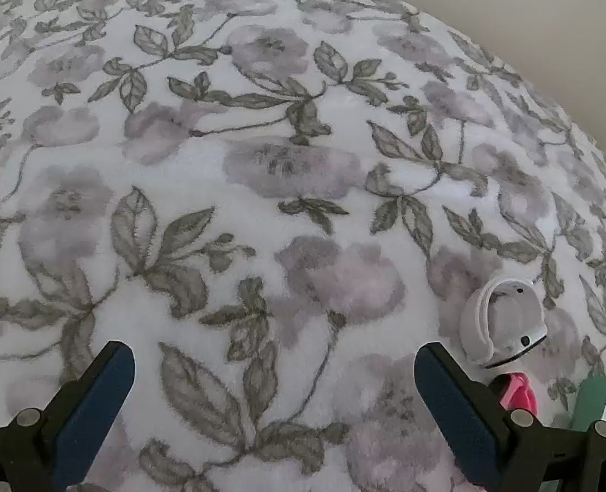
what is distance of pixel 358,306 to the camera
[A] 6.6 inches
[B] 10.7 inches
[C] 4.1 inches

A

Give me the range from the camera to pixel 146,472.
[A] 8.1 inches
[B] 13.8 inches
[C] 2.7 inches
[D] 4.7 inches

D

Length of the straight line joining pixel 209,462 and pixel 146,472?
[A] 1.2 inches
[B] 2.6 inches
[C] 5.5 inches
[D] 0.6 inches

A

Need depth of pixel 304,426 from the camera.
[A] 11.5 inches
[B] 5.6 inches

B

Work out how far pixel 209,462 is from the camera's viewpoint.
[A] 5.0 inches
[B] 10.6 inches
[C] 2.4 inches

A

Find the depth of pixel 144,87.
[A] 18.9 inches
[B] 29.6 inches
[C] 7.7 inches
[D] 12.1 inches

C

distance from camera to pixel 219,481?
[A] 1.3 inches
[B] 4.9 inches
[C] 2.5 inches

B

